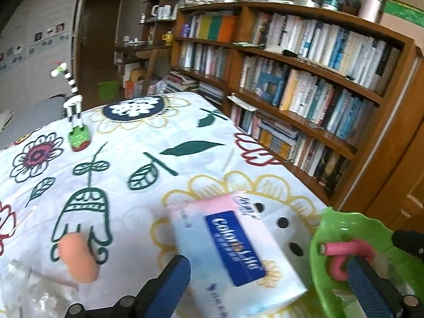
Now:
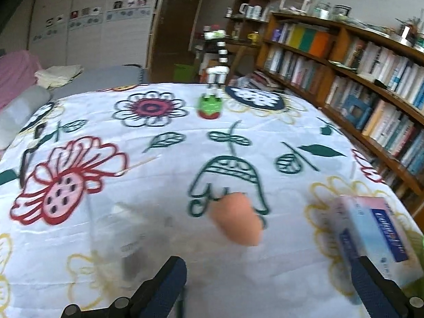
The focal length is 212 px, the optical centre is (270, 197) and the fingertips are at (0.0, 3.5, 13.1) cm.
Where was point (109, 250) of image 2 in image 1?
[12, 302]
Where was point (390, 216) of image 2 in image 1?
[244, 217]
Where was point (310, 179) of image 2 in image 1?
[164, 189]
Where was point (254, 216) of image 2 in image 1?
[86, 253]
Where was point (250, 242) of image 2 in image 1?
[85, 280]
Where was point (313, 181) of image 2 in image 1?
[168, 189]
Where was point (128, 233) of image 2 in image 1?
[18, 286]
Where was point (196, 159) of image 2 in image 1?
[59, 201]
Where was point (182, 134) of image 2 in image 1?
[53, 177]
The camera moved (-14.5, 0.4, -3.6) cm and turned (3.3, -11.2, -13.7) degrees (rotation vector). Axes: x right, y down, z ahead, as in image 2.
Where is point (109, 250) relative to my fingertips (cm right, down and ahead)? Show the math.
Same point in image 1: (12, 302)
Lens distortion: too large to triangulate
Estimated depth ≈ 15.5 cm
Right of the camera ≈ -15.3 cm
Down from the camera ≈ 5.0 cm
Offset = (right, down, depth) - fingertips = (-15.3, 5.0, 15.5) - (0.0, 3.5, 13.1) = (-15.3, 1.5, 2.4) cm
Between the fingers? no
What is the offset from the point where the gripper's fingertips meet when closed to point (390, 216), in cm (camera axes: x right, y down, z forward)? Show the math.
Same point in image 1: (244, 217)
Lens distortion: too large to triangulate
Estimated depth ≈ 23.8 cm
Right of the camera ≈ 15.3 cm
Down from the camera ≈ 2.4 cm
Offset = (right, down, depth) - fingertips = (15.3, 2.4, 23.8) - (0.0, 3.5, 13.1) = (15.3, -1.1, 10.7) cm
Between the fingers? no
